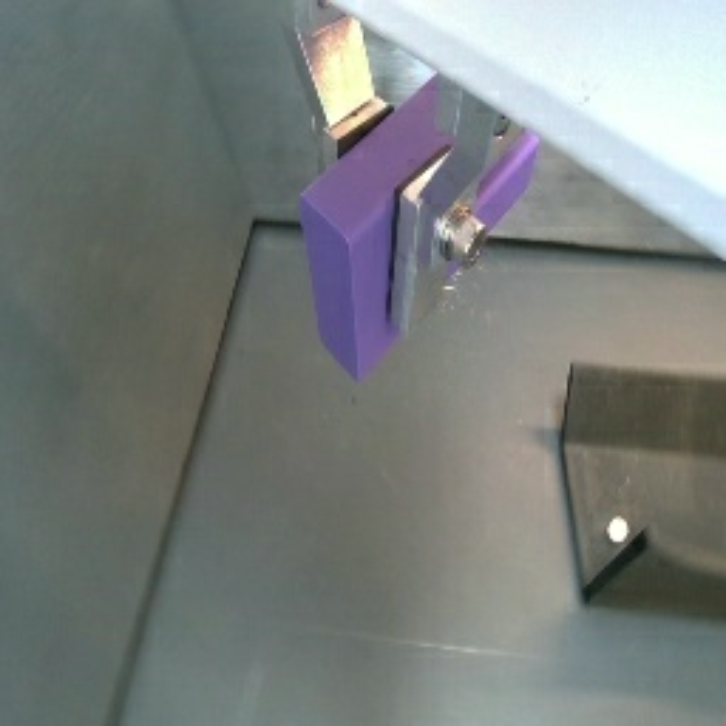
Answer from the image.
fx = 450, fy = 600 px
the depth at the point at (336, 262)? About 127 mm.
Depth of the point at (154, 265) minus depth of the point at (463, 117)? 205 mm behind.
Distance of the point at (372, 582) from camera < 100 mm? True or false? false
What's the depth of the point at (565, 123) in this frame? The camera is 69 mm from the point at (565, 123).
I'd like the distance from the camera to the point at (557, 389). It's 321 mm away.
